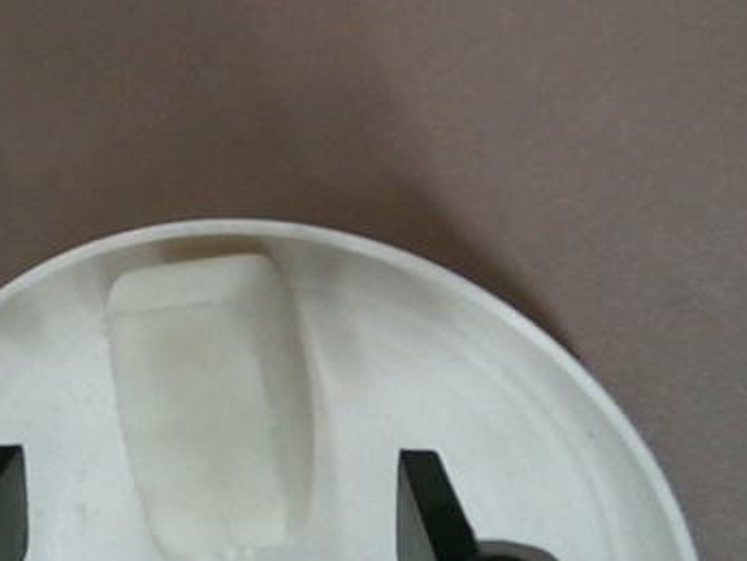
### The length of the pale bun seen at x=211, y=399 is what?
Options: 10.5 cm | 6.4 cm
6.4 cm

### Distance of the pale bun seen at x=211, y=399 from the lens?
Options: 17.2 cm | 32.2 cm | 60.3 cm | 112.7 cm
17.2 cm

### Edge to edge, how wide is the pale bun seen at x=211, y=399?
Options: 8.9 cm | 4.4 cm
4.4 cm

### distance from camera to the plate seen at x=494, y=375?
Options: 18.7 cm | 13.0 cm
18.7 cm

